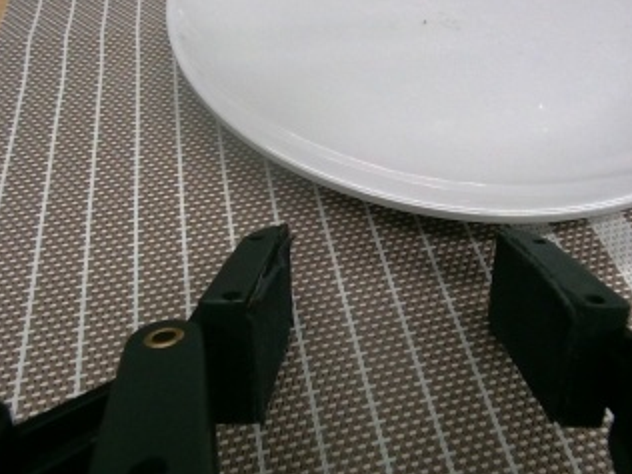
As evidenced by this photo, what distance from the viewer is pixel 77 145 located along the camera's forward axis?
142 millimetres

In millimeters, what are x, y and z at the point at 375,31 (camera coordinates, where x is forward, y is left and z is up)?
(159, -22, 76)

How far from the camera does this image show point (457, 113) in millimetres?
136

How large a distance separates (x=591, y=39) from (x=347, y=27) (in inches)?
3.57

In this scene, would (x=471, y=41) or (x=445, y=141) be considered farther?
(x=471, y=41)

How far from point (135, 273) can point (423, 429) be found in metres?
0.081

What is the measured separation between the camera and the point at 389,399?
0.318 feet

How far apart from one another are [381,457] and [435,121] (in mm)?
97

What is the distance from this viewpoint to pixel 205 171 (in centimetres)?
13.4

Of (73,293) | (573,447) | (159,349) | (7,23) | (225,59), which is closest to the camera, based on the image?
(159,349)

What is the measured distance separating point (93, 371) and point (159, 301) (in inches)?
0.82

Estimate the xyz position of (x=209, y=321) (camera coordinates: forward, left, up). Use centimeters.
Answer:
(6.9, 1.6, -1.3)

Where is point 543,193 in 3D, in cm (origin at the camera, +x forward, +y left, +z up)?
(10.1, -5.5, 1.1)

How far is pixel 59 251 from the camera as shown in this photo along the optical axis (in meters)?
0.122

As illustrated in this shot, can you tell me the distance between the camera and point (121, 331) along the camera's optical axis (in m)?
0.109

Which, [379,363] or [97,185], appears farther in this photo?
[97,185]

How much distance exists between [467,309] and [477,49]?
9.9 centimetres

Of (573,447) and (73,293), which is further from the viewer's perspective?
(73,293)

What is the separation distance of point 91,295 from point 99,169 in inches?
1.67

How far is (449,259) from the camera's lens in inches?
4.50

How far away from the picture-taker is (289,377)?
0.332 ft

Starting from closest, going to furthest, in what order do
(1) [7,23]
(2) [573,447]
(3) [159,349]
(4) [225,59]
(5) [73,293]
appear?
1. (3) [159,349]
2. (2) [573,447]
3. (5) [73,293]
4. (4) [225,59]
5. (1) [7,23]

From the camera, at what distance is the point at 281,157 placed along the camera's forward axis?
110 millimetres
